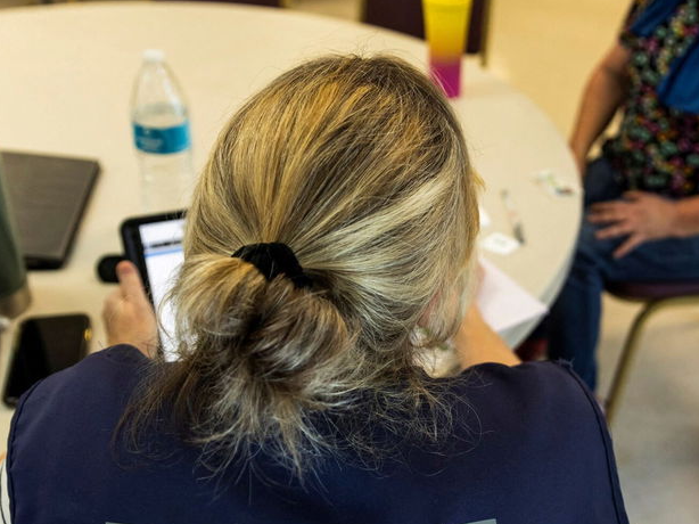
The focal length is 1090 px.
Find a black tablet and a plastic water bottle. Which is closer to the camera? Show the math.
Black tablet: at (156, 259), depth ≈ 124.9 cm
Plastic water bottle: at (162, 136), depth ≈ 145.3 cm
Depths: 124.9 < 145.3
Answer: black tablet
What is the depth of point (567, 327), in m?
1.915
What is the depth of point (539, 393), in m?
0.929
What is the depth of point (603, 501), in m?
0.911
